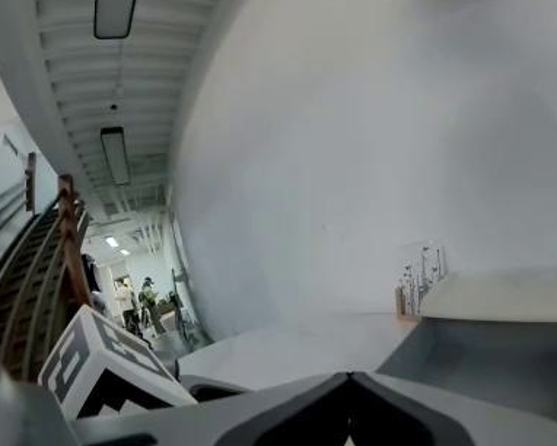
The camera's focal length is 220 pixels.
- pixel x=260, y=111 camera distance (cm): 76.9
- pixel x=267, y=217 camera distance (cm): 80.7
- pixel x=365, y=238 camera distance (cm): 43.9
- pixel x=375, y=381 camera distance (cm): 7.4
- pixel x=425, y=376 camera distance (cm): 17.4
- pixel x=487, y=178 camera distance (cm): 22.6
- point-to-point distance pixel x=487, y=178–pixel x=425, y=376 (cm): 29.2
